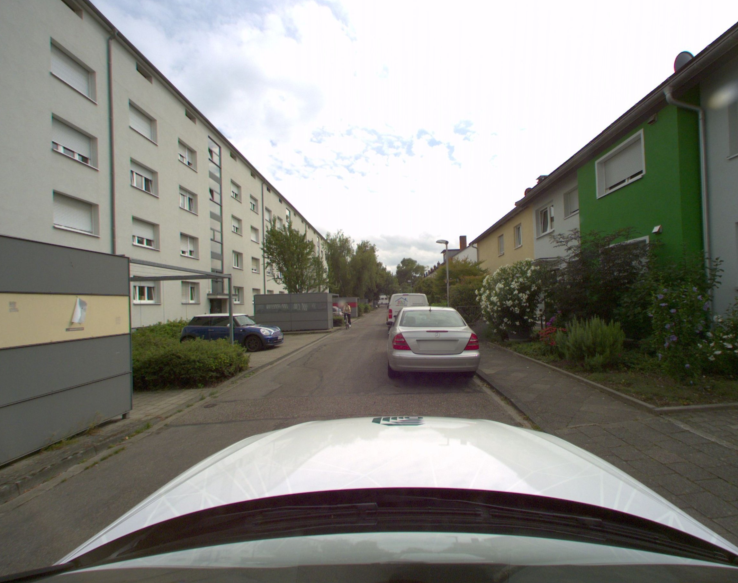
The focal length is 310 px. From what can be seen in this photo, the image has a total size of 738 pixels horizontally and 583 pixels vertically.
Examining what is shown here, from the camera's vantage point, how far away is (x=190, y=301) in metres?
20.4

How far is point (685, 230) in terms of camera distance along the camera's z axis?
20.8ft

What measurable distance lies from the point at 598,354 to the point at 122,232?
18.7 m

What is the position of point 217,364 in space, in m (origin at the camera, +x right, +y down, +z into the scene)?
(-2.99, 1.46, 6.47)

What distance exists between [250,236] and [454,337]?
27326 millimetres

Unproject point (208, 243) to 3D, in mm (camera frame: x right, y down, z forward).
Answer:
(-10706, -3162, 22025)

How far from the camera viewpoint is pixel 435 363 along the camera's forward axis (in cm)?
536

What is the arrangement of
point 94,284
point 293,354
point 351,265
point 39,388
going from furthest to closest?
point 351,265 → point 293,354 → point 94,284 → point 39,388

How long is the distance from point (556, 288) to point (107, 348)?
341 inches

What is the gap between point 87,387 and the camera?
13.3ft

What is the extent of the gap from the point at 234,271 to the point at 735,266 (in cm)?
2673

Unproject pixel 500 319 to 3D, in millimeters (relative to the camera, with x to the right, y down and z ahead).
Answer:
(4101, 854, 9315)

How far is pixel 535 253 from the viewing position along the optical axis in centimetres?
1425

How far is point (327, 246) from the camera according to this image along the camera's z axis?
5158 centimetres

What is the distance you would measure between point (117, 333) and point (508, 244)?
17645 millimetres

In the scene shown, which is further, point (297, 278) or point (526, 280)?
point (297, 278)

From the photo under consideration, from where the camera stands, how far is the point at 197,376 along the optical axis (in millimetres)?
6355

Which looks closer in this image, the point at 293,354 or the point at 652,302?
the point at 652,302

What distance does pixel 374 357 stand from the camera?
8.64 meters

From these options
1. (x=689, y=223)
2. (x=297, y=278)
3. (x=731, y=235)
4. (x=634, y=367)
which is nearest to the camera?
(x=634, y=367)

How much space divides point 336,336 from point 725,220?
1389 cm

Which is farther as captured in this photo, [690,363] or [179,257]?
[179,257]

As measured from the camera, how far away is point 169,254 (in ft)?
59.9
